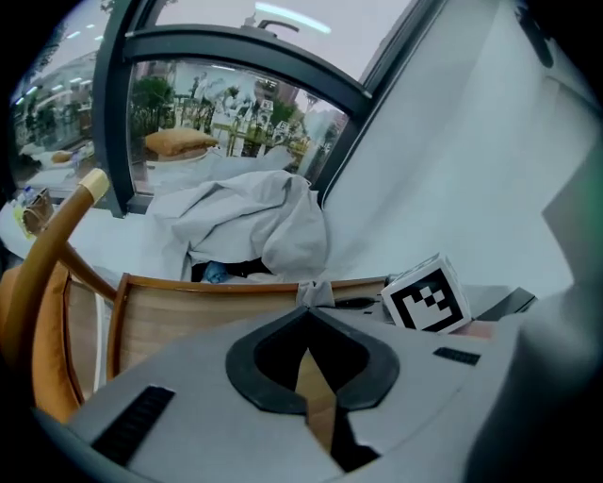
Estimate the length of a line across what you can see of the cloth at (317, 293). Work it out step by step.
Actual size ≈ 5.7 cm
Edges: (297, 293), (333, 293)
Size in the image = 333 - 297 = 36 px
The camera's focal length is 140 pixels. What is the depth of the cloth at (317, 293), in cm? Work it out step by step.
Depth = focal length * actual size / size in the image = 140 * 5.7 / 36 = 22.2 cm
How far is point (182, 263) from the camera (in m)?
0.348
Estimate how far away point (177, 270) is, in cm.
33.3
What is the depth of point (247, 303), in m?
0.186
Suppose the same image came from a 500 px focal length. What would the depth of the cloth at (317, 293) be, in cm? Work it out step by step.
Depth = focal length * actual size / size in the image = 500 * 5.7 / 36 = 79.2 cm
